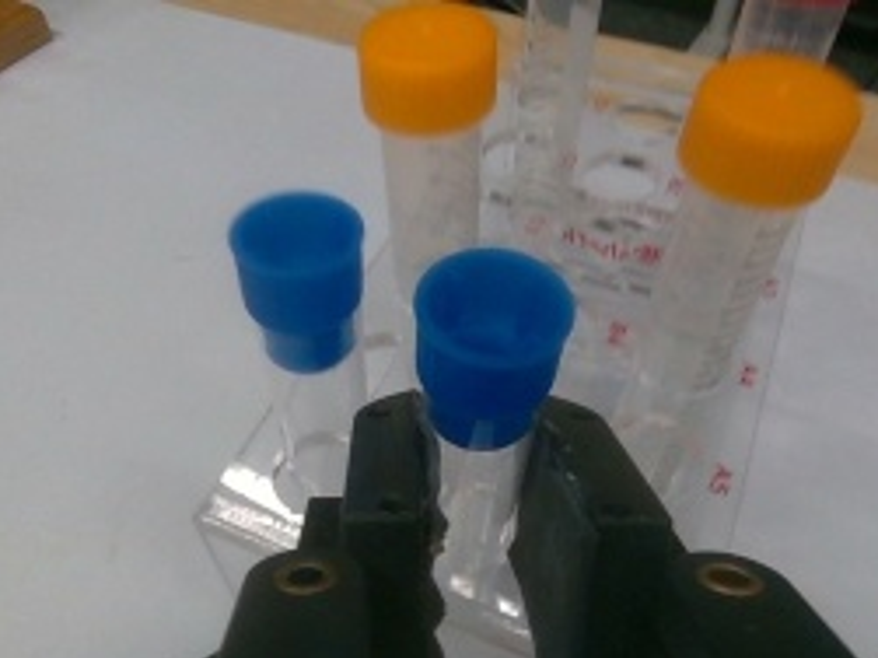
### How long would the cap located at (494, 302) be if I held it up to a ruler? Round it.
Approximately 2 centimetres.

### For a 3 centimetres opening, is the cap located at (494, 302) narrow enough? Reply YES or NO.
YES.

